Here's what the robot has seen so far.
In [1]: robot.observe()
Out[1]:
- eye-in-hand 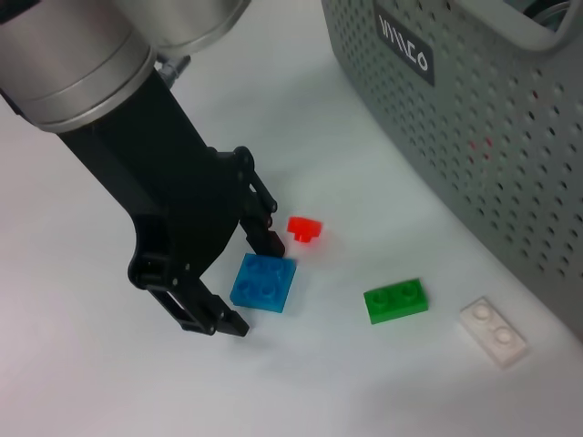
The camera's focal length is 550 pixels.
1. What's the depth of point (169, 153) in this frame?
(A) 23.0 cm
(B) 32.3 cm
A
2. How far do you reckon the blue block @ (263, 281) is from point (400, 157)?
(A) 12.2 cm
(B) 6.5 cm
A
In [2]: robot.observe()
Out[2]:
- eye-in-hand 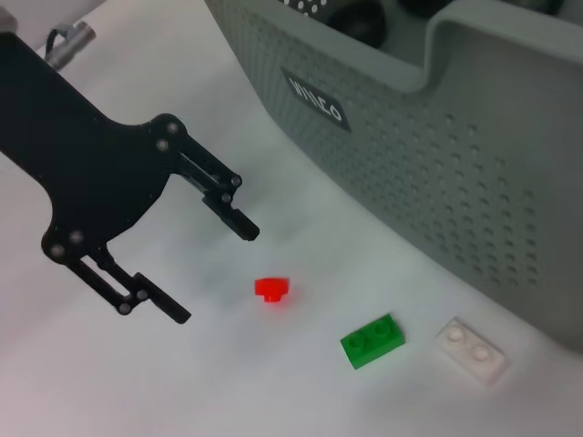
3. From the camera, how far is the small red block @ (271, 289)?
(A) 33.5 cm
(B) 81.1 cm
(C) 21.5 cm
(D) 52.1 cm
A
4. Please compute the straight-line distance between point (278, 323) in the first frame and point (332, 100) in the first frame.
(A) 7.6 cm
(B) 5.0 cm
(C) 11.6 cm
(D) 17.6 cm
D
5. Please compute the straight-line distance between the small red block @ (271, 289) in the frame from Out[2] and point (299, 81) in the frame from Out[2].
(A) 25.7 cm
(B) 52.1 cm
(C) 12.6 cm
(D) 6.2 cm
C
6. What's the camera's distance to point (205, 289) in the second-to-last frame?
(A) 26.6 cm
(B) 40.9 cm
A
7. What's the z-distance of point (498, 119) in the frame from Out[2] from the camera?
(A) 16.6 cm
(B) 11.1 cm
A
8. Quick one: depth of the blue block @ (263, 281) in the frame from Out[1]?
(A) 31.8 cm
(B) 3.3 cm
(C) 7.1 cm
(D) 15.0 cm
A
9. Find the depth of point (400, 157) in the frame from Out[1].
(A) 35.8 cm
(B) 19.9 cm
A
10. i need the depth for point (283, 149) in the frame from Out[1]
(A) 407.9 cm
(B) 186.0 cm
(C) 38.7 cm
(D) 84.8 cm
C
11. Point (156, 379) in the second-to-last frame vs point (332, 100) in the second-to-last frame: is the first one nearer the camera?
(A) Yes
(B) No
A
